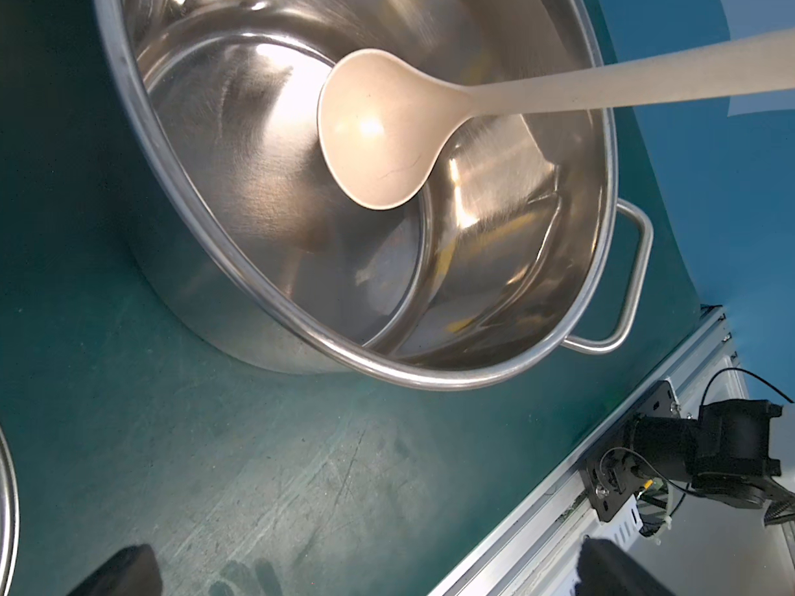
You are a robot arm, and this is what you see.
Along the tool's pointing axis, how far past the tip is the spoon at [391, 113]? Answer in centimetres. About 22.3 centimetres, forward only.
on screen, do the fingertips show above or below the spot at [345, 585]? In the image, the fingertips are above the spot at [345, 585].
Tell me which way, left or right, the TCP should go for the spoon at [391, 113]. Right, as far as I can tell.
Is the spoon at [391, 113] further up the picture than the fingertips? Yes.
